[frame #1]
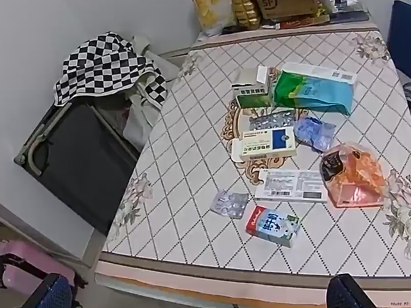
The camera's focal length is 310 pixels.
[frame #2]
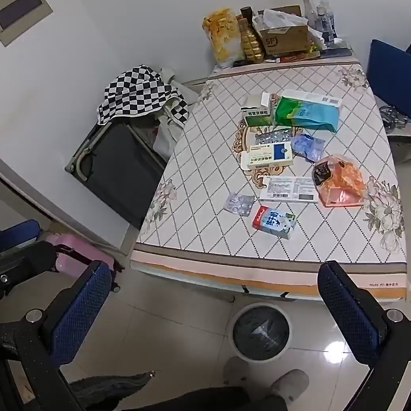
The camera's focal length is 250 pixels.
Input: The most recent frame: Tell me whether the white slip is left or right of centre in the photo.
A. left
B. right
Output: B
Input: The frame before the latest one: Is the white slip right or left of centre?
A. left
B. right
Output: B
